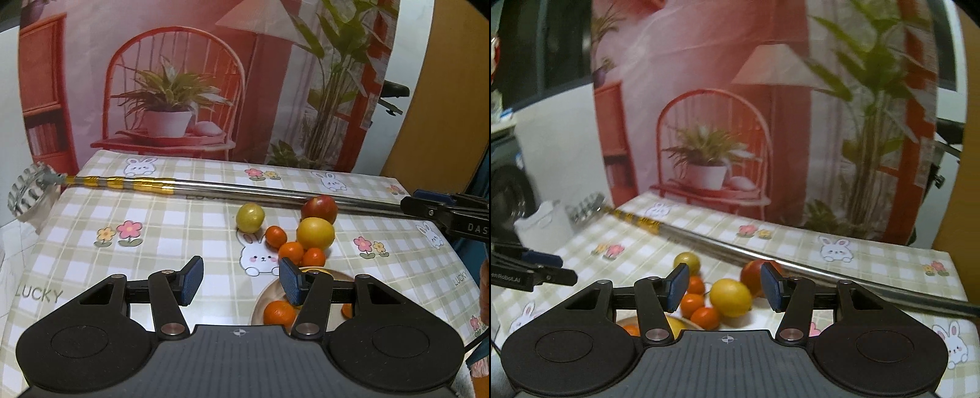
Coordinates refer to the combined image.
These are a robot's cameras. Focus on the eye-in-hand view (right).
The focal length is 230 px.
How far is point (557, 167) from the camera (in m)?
1.164
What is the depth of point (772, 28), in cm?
47.0
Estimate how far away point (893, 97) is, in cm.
43.9
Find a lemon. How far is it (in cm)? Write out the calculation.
Position in the image: (731, 296)
Edge pixels: (715, 309), (746, 286)
Size in pixels = √((746 - 715)² + (309 - 286)²) = 39 px
Real size ≈ 5.5 cm
Distance = focal length · real size / size in pixels = 230 · 5.5 / 39 = 32.4 cm
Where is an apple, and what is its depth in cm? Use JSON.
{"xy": [753, 275], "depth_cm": 33.5}
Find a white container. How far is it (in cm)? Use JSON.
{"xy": [543, 223], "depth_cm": 96.2}
